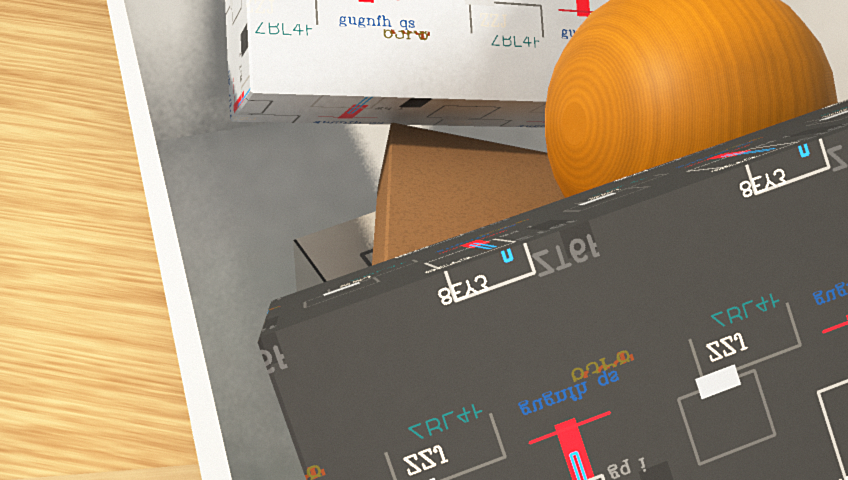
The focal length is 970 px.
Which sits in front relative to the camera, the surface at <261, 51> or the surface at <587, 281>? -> the surface at <587, 281>
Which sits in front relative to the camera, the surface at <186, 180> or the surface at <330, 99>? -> the surface at <330, 99>
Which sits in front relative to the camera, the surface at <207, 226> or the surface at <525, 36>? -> the surface at <525, 36>
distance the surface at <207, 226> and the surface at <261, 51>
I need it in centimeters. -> 11.1 cm
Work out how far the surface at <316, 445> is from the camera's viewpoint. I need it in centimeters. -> 15.7 cm
